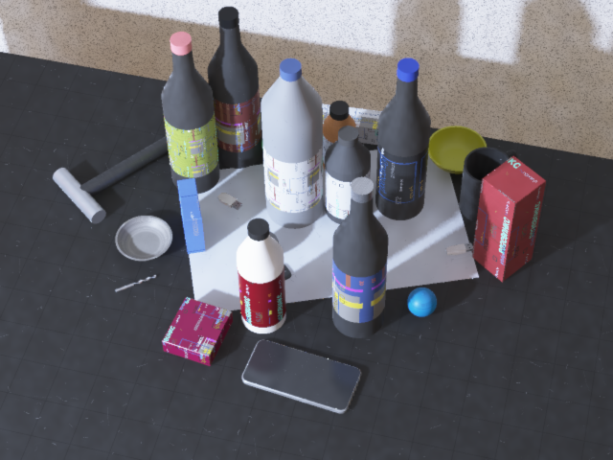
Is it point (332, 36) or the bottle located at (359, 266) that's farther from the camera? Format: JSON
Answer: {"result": "point (332, 36)"}
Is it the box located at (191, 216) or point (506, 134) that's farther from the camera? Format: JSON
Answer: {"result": "point (506, 134)"}
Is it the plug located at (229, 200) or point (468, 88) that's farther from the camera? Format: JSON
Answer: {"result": "point (468, 88)"}
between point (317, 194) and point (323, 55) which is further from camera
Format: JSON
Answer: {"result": "point (323, 55)"}
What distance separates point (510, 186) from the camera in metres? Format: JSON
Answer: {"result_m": 2.02}
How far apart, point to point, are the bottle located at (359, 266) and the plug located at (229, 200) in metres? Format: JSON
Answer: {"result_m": 0.36}
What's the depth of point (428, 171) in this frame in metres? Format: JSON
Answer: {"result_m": 2.28}
